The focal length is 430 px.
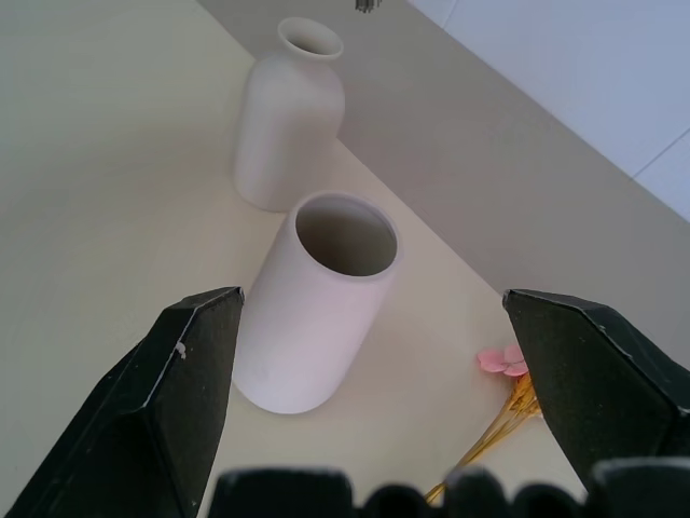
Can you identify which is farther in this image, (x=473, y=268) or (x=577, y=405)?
(x=473, y=268)

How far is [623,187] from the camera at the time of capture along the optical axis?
1.769 ft

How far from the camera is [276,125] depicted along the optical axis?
1.020 feet

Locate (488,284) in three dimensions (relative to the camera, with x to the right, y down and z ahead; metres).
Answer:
(0.152, 0.026, 0.434)

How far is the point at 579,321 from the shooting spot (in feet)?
0.24

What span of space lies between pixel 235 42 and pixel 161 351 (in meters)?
0.56

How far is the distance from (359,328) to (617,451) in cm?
16.4

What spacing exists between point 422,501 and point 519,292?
6.0cm

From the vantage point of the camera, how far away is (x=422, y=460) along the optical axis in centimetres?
30.1

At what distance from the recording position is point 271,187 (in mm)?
356

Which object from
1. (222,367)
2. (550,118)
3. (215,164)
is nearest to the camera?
(222,367)

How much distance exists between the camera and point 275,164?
33.8 centimetres

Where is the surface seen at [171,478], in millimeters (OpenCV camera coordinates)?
(-26, 34, 64)

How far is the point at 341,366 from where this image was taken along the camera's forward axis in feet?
0.84

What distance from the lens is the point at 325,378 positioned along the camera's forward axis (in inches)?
10.23

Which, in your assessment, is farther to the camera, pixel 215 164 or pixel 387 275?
pixel 215 164

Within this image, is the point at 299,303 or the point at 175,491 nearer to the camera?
the point at 175,491

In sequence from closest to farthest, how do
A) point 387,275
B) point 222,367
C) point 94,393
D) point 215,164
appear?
point 94,393 → point 222,367 → point 387,275 → point 215,164

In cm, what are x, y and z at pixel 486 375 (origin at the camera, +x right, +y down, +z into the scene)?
(12.6, 10.0, 36.4)

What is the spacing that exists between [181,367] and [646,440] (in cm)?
7.1

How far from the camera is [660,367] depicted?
0.207 feet

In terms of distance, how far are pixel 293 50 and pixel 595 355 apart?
0.28 metres

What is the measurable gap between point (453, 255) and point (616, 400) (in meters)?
0.38
